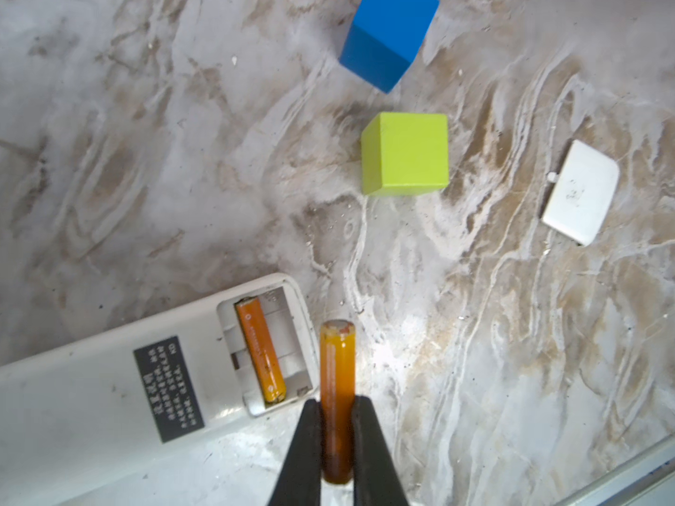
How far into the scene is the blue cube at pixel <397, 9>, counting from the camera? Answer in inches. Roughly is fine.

5 inches

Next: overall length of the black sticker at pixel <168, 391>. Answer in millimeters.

36 millimeters

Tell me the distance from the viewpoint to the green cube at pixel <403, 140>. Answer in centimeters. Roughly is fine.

13 centimeters

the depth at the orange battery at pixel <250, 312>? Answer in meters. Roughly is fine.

0.13 meters

